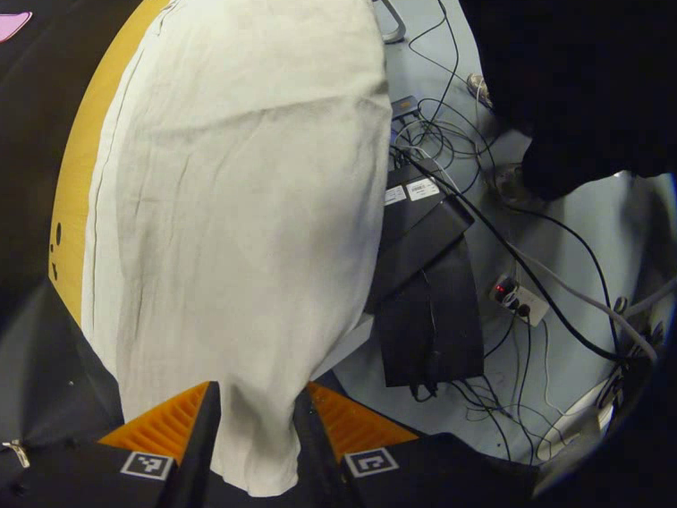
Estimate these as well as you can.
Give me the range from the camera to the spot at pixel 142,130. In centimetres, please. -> Roughly 17.7 cm from the viewpoint.
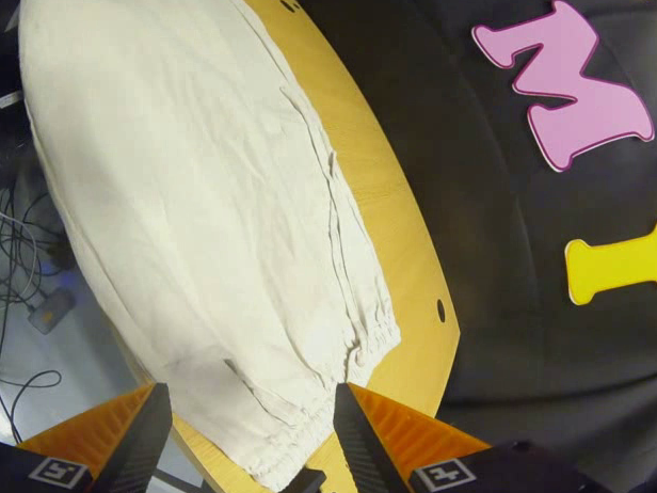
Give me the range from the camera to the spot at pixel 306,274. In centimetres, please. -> Roughly 30.0 cm from the viewpoint.
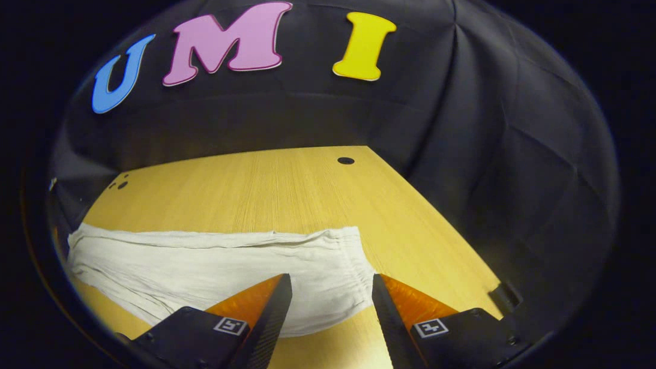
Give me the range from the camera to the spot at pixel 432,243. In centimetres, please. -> Roughly 29.8 cm from the viewpoint.
